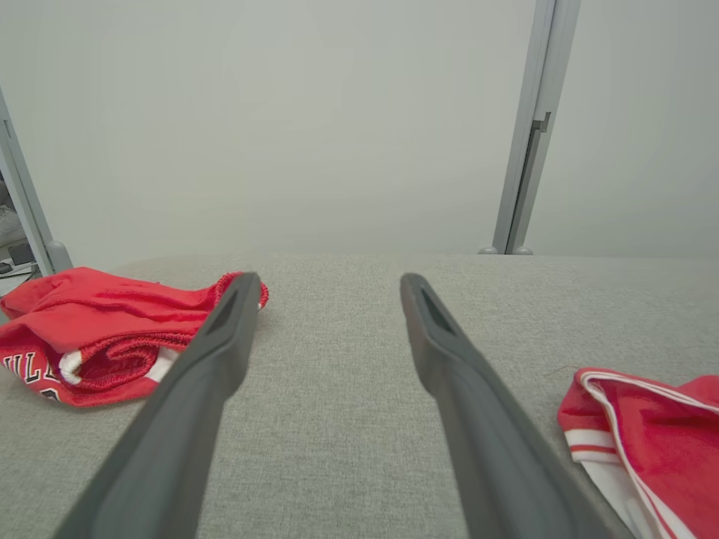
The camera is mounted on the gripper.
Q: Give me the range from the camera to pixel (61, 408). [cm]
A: 25 cm.
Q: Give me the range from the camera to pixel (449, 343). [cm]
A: 8 cm.
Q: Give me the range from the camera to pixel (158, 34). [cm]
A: 59 cm.
